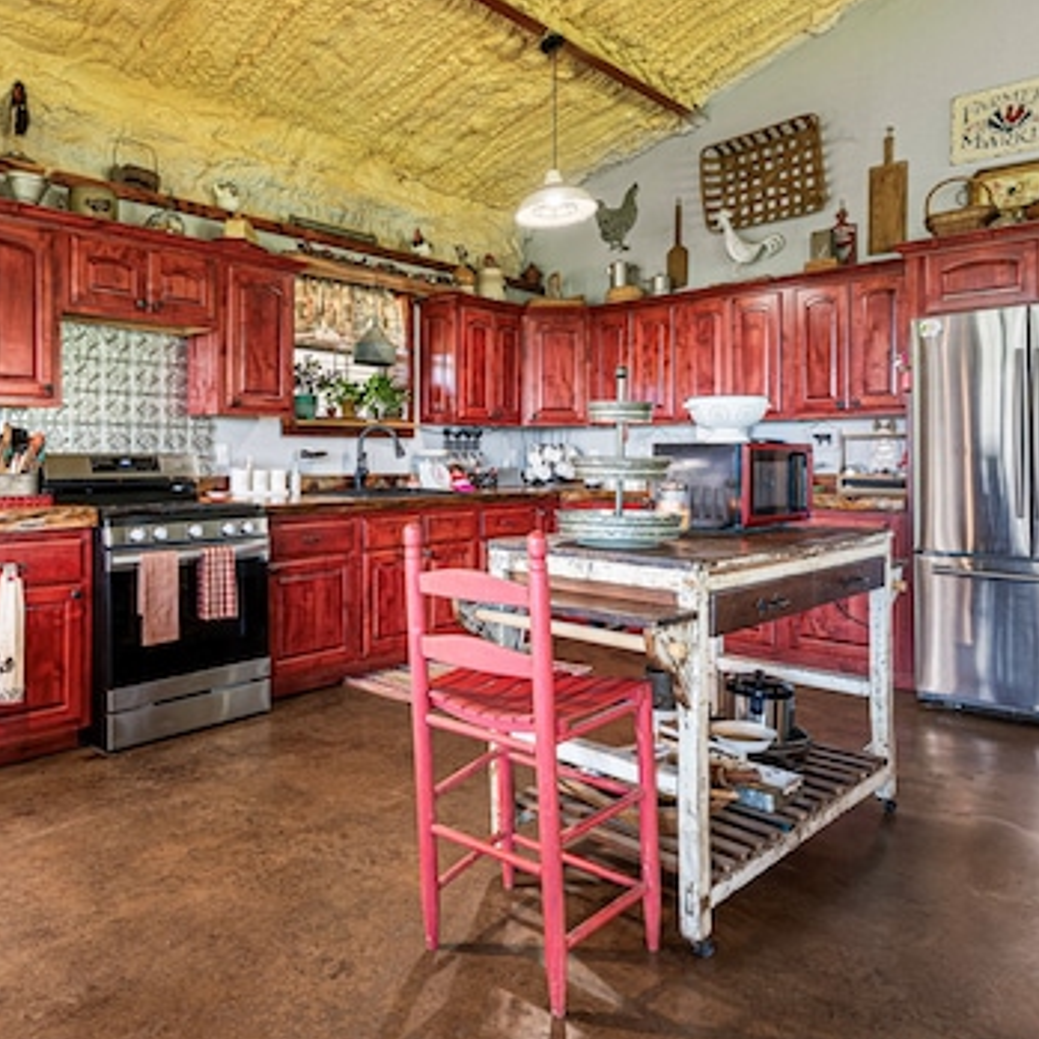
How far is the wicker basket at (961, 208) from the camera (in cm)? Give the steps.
Edges: (924, 209), (996, 209)
Physical size ≈ 37.2 cm
Apparent size = 996 − 924 = 72 px
Focal length ≈ 880 px
Depth = focal length × physical size / apparent size = 880 × 37.2 / 72 = 454.7 cm
